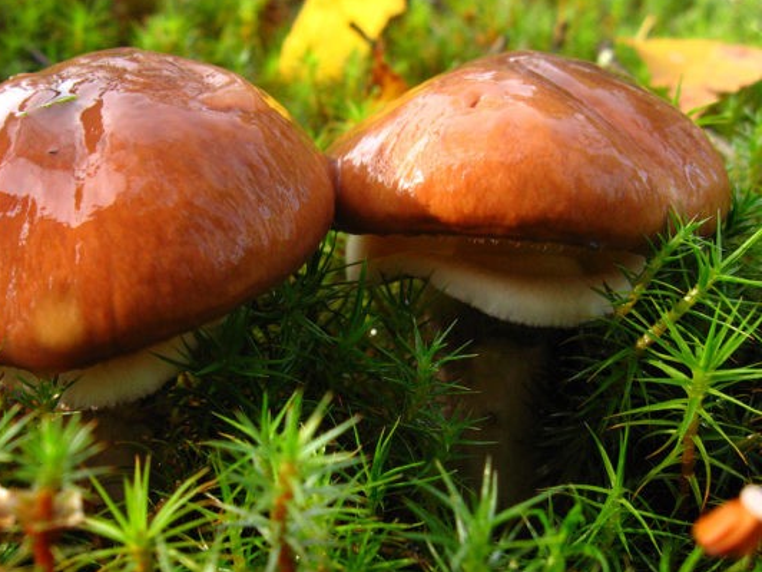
Distance of the spot at (576, 211) from the lens?
=> About 0.15 meters.
I need to know which of the mushroom located at (103, 217) and the spot at (622, 320) is farther from the camera.
=> The spot at (622, 320), I'd say.
Distance of the white mushroom stem located at (502, 327) from camera < 0.078 meters? (Y/N)
=> N
What depth would a depth sensor at the camera report for the spot at (396, 314)?
=> 0.17 meters.
